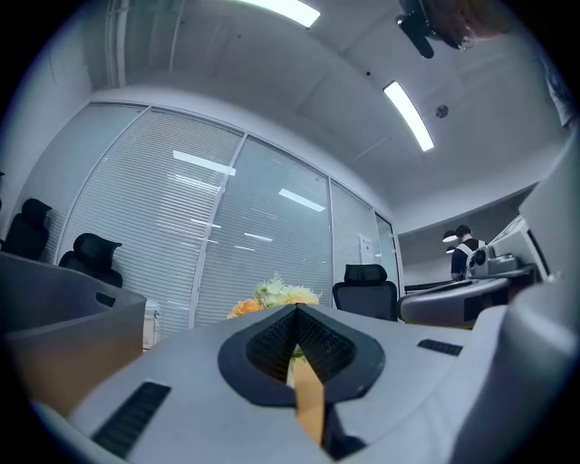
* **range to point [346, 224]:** 152.8 centimeters.
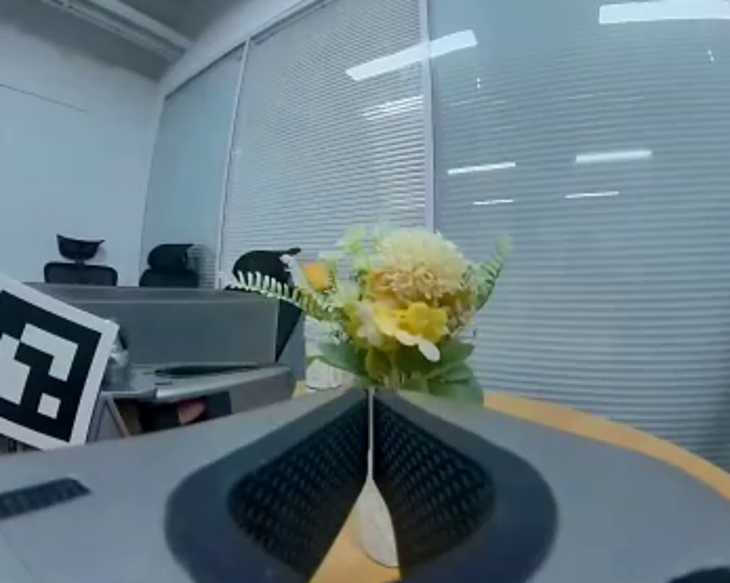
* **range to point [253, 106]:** 135.1 centimeters.
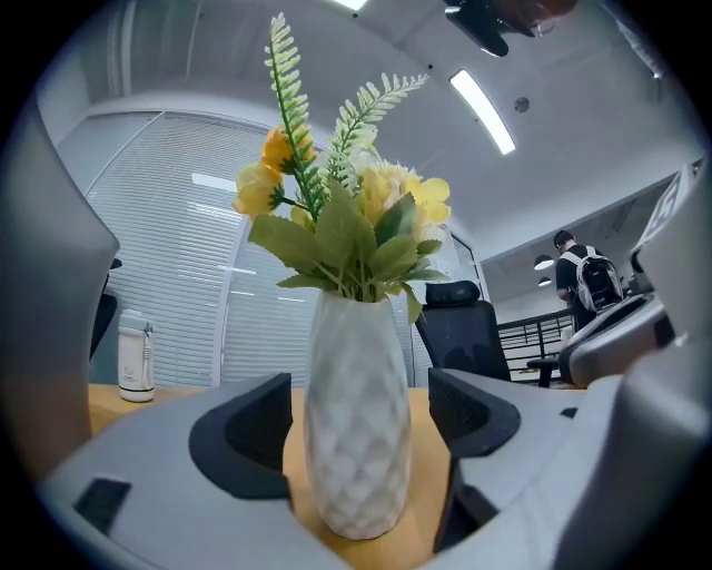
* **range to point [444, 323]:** 81.4 centimeters.
